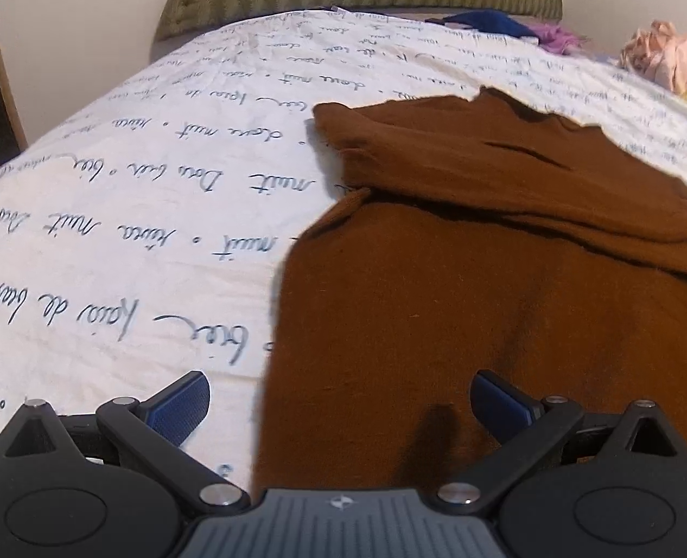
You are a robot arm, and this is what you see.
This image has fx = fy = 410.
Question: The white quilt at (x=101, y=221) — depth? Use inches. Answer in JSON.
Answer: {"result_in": 9.4}

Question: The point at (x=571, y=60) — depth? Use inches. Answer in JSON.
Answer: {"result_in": 25.3}

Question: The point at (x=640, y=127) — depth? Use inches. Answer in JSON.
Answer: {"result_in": 18.2}

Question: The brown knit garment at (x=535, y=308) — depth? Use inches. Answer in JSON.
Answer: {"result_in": 8.1}

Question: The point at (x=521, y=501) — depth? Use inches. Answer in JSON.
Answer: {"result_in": 2.2}

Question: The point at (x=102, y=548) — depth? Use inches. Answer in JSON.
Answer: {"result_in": 1.6}

